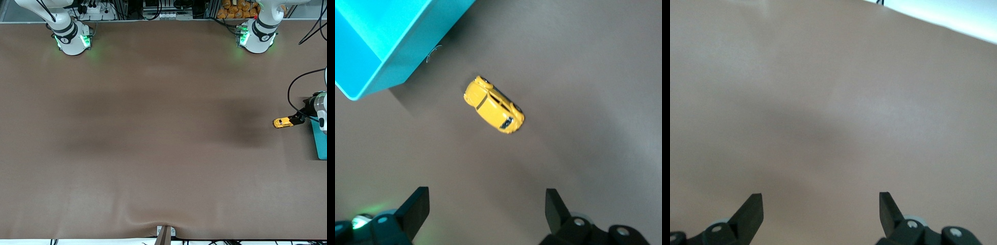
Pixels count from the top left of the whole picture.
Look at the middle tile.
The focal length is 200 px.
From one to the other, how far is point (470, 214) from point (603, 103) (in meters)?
0.340

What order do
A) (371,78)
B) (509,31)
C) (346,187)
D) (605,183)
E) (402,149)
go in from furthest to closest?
1. (346,187)
2. (402,149)
3. (605,183)
4. (509,31)
5. (371,78)

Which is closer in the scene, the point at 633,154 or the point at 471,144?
the point at 633,154

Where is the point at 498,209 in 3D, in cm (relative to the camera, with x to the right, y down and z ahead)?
(-0.3, 17.4, 40.2)

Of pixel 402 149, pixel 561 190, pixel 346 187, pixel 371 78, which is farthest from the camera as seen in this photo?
pixel 346 187

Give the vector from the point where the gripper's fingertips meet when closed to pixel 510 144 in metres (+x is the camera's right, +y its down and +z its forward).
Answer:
(0.030, -0.027, 0.185)

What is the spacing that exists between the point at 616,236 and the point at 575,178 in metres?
0.260

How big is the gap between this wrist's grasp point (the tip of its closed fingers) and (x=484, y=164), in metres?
0.212

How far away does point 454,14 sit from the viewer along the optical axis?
276 millimetres

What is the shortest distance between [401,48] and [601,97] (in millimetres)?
283

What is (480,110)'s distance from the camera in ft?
1.016

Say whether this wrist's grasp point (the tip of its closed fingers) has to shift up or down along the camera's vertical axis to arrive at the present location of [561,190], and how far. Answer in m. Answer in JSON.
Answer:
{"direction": "down", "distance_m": 0.056}

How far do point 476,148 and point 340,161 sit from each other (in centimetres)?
36.1

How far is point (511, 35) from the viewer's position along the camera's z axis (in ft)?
0.961

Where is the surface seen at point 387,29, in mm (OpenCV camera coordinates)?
(-193, -164, 338)

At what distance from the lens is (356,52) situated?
1.076ft

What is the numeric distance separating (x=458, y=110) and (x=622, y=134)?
0.886 feet

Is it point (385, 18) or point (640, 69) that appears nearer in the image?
point (640, 69)

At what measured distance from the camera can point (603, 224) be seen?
0.354 m

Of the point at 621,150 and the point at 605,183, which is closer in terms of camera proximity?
the point at 621,150

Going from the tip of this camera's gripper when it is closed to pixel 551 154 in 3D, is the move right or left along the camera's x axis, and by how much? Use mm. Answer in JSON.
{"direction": "right", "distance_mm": 97}

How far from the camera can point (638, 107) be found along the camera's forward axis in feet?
0.922

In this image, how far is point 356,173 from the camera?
1.548 feet

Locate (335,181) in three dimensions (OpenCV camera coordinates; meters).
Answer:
(-0.420, 0.145, 0.501)

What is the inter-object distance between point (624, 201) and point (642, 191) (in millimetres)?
33

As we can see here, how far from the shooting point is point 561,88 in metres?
0.300

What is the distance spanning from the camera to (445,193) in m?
0.422
